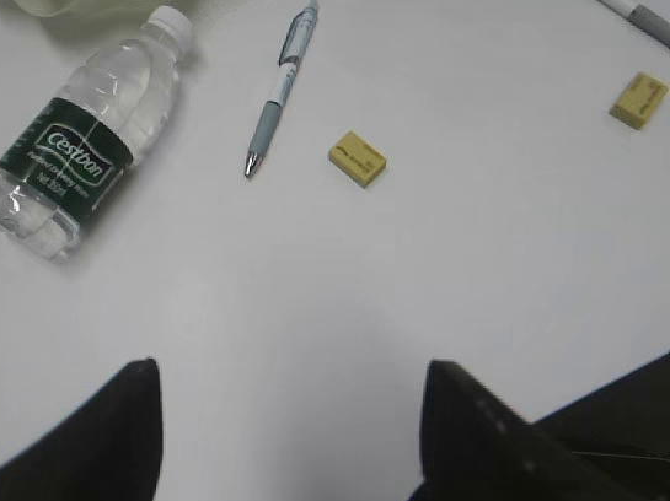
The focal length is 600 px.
- If this photo were flipped upside down, would the bottle at (x=46, y=189) appear below the pen at (x=303, y=27)?
- No
- To set a block down between the yellow eraser at (x=636, y=107) and the bottle at (x=46, y=189) in the image, which side of the yellow eraser at (x=636, y=107) should it go on, left or right?
- Left
- If the image were rotated 180 degrees, which side of the yellow eraser at (x=636, y=107) would the pen at (x=303, y=27) be on, left or right?
- Right
- Sweeping your eyes across the image from left to right, which do you reach first, the bottle at (x=46, y=189) or the pen at (x=303, y=27)?
- The bottle
